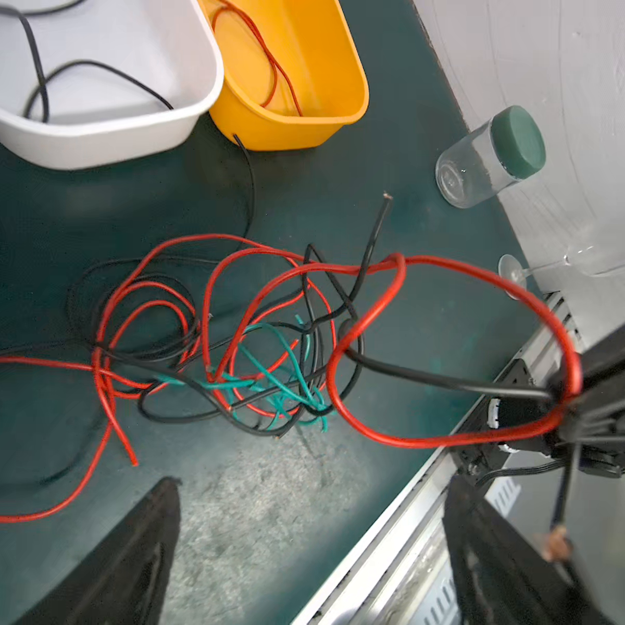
Is the white plastic tub at (151,37) right of the gripper or left of it?
Left
In its own camera frame, must the tool tip rise or drop to point straight at the white plastic tub at (151,37)?
Up
Gripper vs the yellow plastic tub at (303,27) in the camera picture: move up or move down to point straight at it?
Up
How far forward, along the gripper's axis, is the white plastic tub at (151,37) from the tips of the jaws, in cm? A rough figure will do. Don't use digits.
Thirty-one centimetres
How deep is the yellow plastic tub at (303,27) relative to the fingertips, in the gripper's pointing direction, in cm? A rough figure will do. Don't use digits.
Forty-two centimetres
